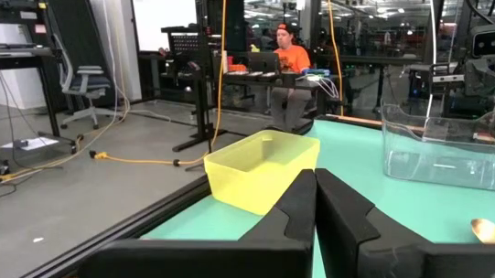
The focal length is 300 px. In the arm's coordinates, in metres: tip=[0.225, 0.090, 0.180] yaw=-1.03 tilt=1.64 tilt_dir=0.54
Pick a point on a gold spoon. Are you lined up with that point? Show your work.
Gold spoon: at (489, 234)
Spot straight below the gripper: below the picture
Gap right in the picture ≈ 0.236 m
Gap up in the picture ≈ 0.199 m
Picture right, in the arm's axes = (cos(yaw), sin(yaw)) = (cos(-1.03), sin(-1.03)) = (0.515, -0.857)
Picture up, in the arm's axes = (-sin(yaw), cos(yaw)) = (0.857, 0.515)
Move = gap right * picture right + gap up * picture up = 0.236 * (0.515, -0.857) + 0.199 * (0.857, 0.515) = (0.292, -0.100) m
Goal = tip + move = (0.225, 0.090) + (0.292, -0.100) = (0.517, -0.010) m
Length of the move = sqrt(0.292^2 + (-0.100)^2) = 0.309 m
Lined up (within 0.02 m)? 0.309 >= 0.02, so no
